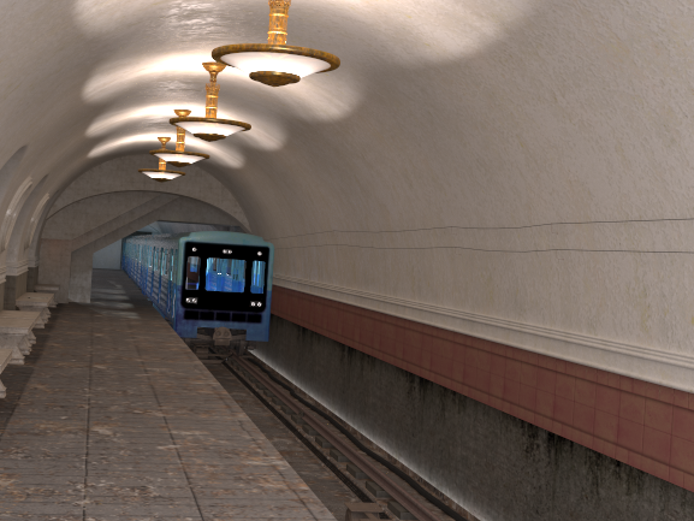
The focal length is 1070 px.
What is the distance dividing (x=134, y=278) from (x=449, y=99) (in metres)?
39.1

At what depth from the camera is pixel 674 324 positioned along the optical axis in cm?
783

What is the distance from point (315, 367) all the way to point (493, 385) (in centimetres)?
936

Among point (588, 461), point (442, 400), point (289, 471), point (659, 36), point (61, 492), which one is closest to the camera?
point (659, 36)

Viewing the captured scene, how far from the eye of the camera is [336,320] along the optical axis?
18.4 m

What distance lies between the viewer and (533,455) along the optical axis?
34.1 ft

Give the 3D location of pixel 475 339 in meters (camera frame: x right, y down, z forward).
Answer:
(1.41, 0.87, 11.79)

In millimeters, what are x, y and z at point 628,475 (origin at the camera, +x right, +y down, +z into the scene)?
(2225, 1704, 8594)

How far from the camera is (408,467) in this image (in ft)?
46.7

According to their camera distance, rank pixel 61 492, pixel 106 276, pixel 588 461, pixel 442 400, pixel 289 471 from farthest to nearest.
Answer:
pixel 106 276, pixel 442 400, pixel 588 461, pixel 289 471, pixel 61 492

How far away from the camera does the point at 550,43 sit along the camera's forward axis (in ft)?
25.4

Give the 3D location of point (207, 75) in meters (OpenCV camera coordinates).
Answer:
(-1.83, -2.43, 13.88)

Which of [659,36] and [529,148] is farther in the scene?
[529,148]

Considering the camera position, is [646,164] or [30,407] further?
[30,407]

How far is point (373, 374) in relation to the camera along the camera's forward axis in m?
16.2

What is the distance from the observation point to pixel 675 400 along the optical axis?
781 centimetres

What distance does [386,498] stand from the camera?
12478mm

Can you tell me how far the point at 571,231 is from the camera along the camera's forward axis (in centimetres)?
925

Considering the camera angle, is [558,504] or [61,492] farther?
[558,504]

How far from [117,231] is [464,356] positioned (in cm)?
1883

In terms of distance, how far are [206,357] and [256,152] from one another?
9095mm

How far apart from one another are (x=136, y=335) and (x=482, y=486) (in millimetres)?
10137

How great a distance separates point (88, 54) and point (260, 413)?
1007cm
